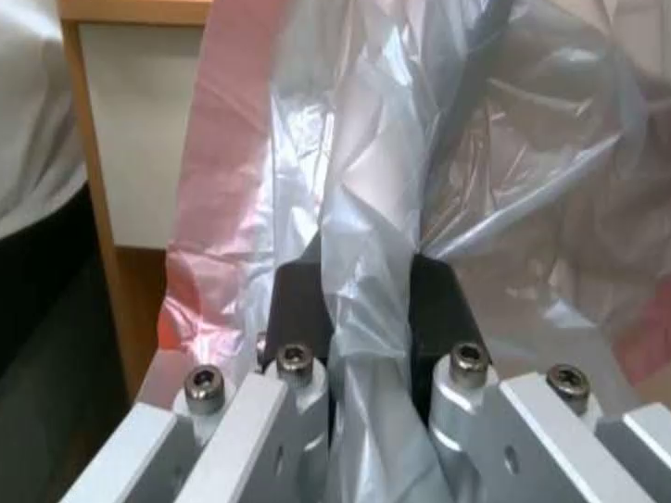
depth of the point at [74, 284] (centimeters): 49.6
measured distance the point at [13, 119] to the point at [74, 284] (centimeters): 17.9
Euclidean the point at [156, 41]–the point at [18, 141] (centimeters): 14.7
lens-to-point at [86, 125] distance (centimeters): 35.5
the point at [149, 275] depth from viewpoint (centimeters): 46.9
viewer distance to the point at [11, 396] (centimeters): 40.5
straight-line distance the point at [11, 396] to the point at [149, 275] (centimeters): 14.8
